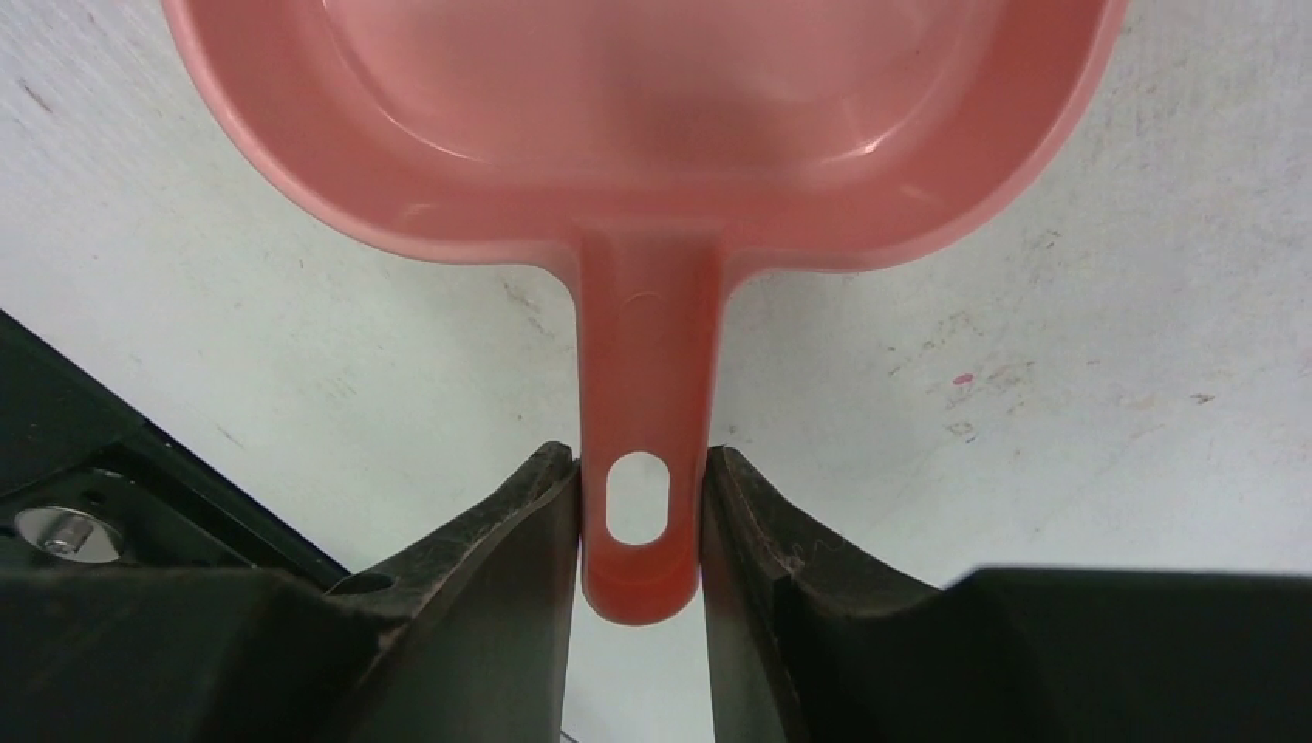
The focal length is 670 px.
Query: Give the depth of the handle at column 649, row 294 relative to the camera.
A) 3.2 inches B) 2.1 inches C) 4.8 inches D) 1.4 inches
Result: C
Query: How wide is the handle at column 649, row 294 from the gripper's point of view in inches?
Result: 0.9 inches.
